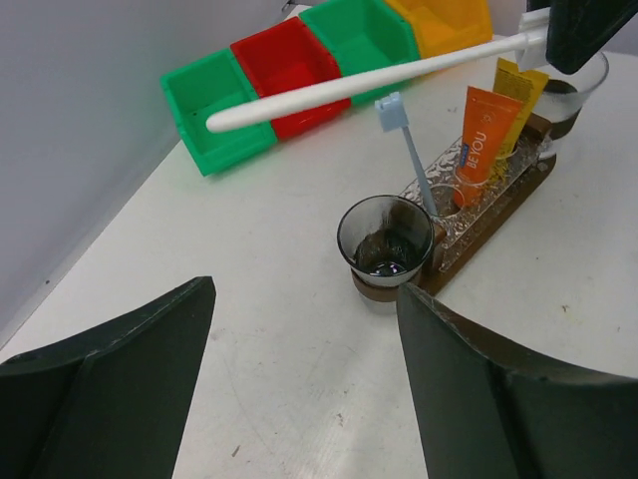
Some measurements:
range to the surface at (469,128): 35.8 cm
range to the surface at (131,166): 62.9 cm
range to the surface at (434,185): 40.4 cm
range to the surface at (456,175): 40.4 cm
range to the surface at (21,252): 53.1 cm
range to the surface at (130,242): 56.0 cm
